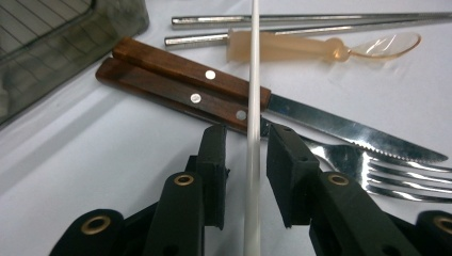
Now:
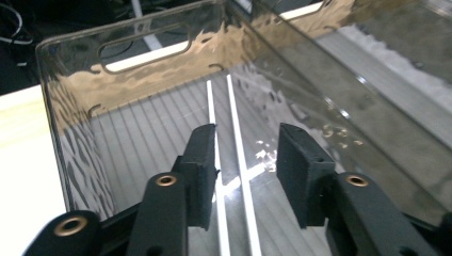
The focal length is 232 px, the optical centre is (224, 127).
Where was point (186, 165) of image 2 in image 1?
on the gripper
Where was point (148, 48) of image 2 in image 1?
out of view
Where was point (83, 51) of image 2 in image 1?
out of view
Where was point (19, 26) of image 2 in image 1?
out of view
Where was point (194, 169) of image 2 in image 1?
on the gripper
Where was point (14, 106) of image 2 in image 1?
out of view
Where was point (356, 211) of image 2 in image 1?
on the gripper
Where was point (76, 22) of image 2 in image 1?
out of view
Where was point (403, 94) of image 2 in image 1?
out of view
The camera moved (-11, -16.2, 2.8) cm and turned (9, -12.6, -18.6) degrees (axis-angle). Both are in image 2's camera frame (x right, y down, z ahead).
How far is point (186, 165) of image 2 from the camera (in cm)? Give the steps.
In image 1: it moves with the camera, so can't triangulate
Estimated depth ≈ 7.5 cm
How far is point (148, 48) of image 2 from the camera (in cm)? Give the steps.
In image 1: out of view, so can't triangulate
Estimated depth ≈ 21.7 cm
